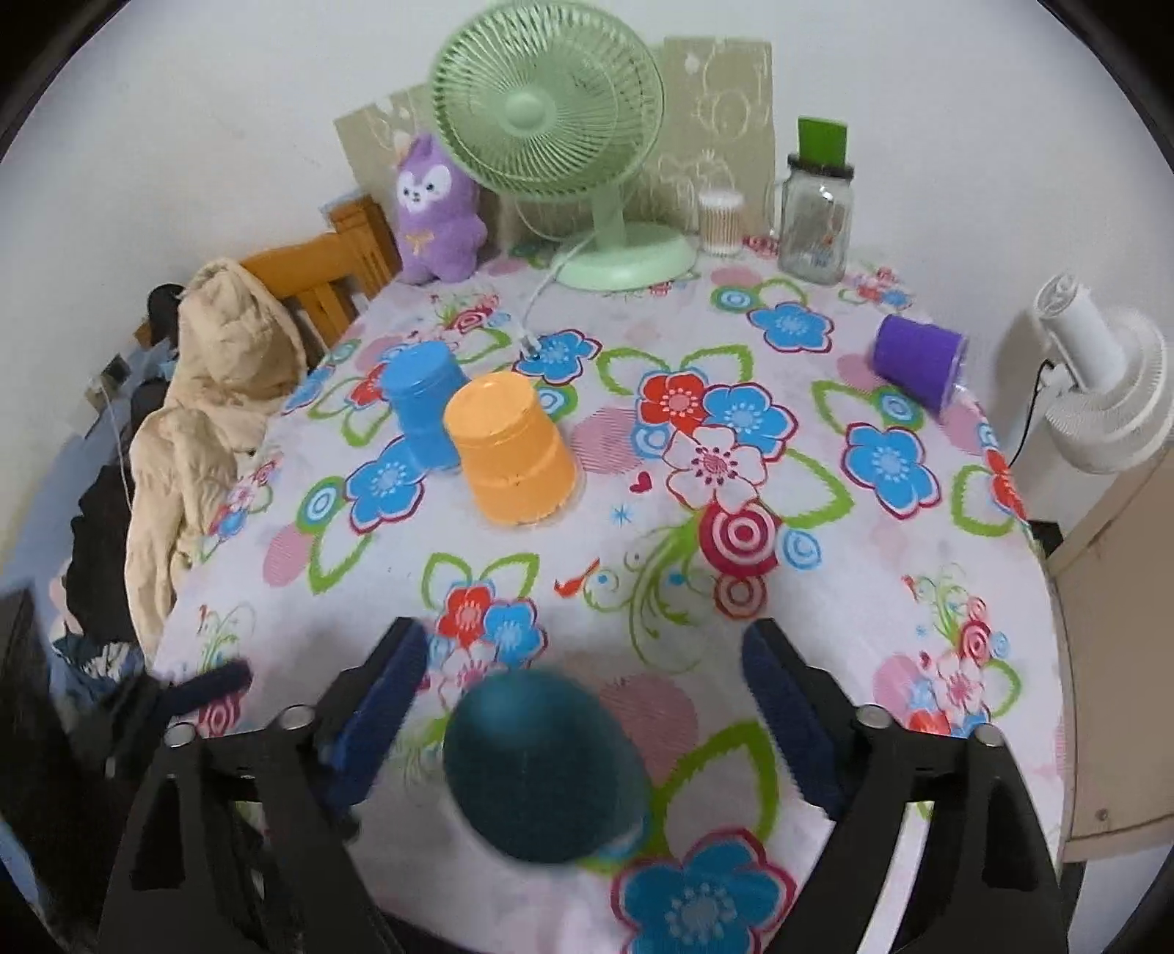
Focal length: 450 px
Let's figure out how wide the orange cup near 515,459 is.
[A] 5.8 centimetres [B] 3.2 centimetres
[A] 5.8 centimetres

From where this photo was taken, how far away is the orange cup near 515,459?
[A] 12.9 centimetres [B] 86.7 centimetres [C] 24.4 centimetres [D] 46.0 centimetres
[C] 24.4 centimetres

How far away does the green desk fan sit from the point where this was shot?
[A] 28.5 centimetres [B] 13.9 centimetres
[A] 28.5 centimetres

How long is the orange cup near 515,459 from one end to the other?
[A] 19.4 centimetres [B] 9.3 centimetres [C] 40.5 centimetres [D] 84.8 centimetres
[B] 9.3 centimetres

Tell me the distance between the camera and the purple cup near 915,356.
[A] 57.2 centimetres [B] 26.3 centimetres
[B] 26.3 centimetres

